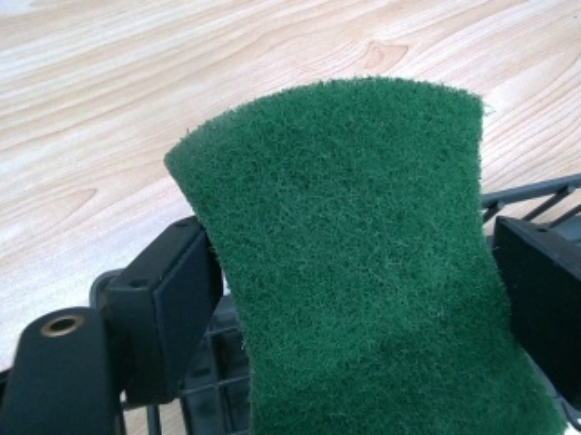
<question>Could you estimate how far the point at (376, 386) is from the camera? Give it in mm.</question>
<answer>77 mm</answer>
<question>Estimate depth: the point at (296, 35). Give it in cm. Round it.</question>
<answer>28 cm</answer>
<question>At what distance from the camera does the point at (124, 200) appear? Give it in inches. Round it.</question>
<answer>9 in</answer>
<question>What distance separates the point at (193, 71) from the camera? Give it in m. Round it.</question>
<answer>0.27 m</answer>
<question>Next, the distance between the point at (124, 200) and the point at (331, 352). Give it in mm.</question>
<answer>194 mm</answer>
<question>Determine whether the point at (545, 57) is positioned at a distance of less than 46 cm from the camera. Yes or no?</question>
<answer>Yes</answer>
